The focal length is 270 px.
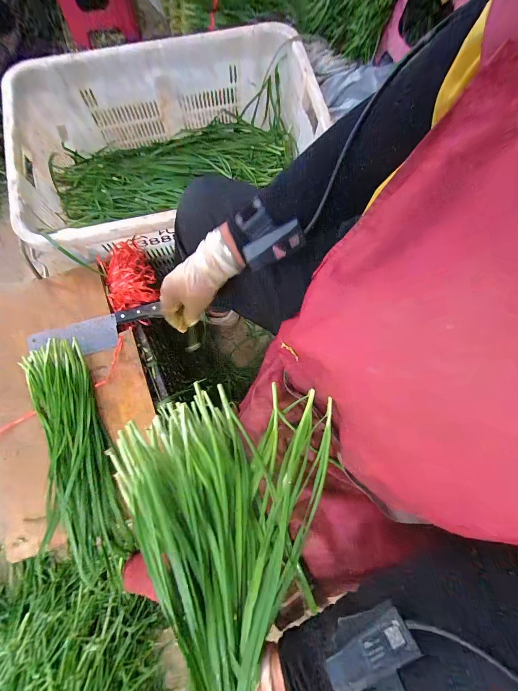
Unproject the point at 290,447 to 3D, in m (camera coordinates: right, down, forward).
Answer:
(0.036, 0.121, 0.312)

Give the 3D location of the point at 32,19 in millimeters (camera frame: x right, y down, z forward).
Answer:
(-824, -1176, 1013)

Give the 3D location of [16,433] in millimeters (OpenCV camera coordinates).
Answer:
(-448, 165, 481)

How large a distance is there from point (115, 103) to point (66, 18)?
633 mm

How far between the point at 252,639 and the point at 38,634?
0.650m

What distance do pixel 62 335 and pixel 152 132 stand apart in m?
0.717

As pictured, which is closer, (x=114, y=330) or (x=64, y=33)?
(x=114, y=330)

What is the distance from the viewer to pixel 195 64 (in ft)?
2.291

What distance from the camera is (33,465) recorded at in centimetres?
47.1

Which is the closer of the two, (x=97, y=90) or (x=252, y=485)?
(x=252, y=485)

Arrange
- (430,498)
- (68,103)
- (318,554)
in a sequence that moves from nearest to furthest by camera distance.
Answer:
1. (430,498)
2. (318,554)
3. (68,103)

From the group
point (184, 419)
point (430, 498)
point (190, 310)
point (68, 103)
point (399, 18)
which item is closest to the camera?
point (430, 498)

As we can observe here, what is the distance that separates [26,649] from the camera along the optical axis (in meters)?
0.531

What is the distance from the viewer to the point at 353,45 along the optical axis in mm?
1131

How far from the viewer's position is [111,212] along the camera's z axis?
0.683 meters

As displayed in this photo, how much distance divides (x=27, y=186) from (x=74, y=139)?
0.300 meters

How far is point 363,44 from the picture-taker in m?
1.104

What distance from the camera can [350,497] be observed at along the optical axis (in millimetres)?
313

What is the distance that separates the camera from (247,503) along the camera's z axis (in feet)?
0.982

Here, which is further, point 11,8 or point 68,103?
point 11,8

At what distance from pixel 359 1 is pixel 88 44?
105.1cm

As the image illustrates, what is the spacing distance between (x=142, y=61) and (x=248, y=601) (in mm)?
1072

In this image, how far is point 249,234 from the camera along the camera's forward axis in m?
0.331
